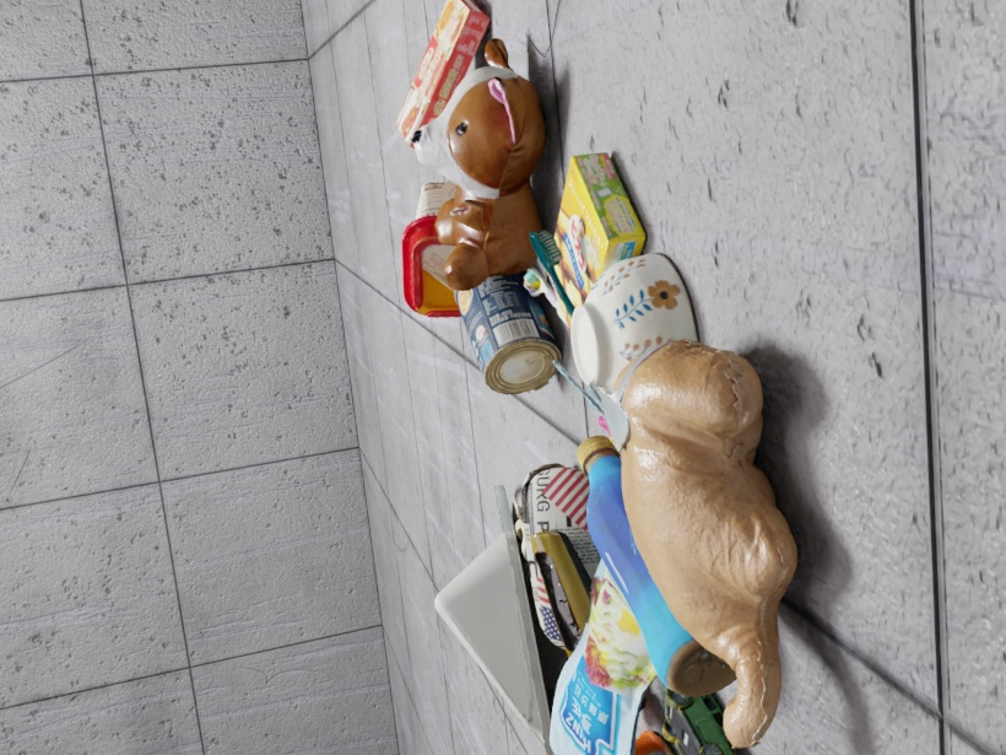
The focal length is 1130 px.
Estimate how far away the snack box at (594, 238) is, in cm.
85.5
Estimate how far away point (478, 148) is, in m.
0.92
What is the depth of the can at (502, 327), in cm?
105.3
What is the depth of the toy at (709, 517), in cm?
65.1
